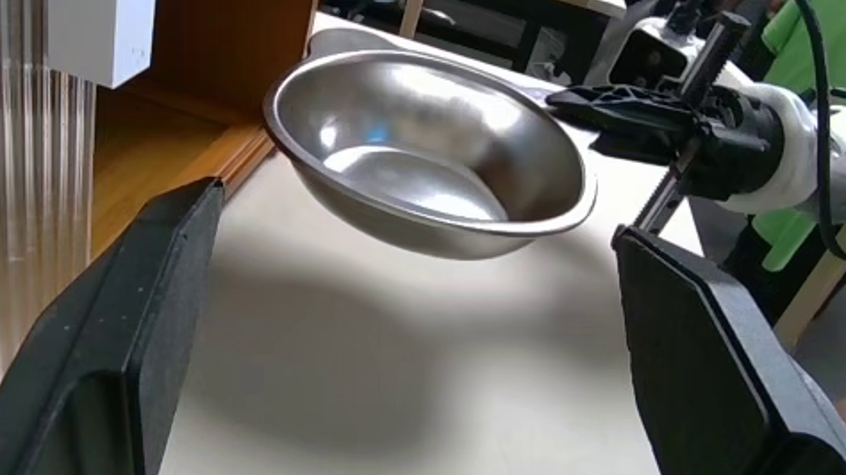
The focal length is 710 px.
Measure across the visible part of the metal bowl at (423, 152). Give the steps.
Actual span: about 14.4 cm
Opposite edges: (266, 100), (589, 208)
Span in pixels = sqrt((589 - 266)^2 + (208 - 100)^2) = 341 px
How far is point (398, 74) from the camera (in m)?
0.367
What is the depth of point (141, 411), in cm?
7.0
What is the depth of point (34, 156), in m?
0.187
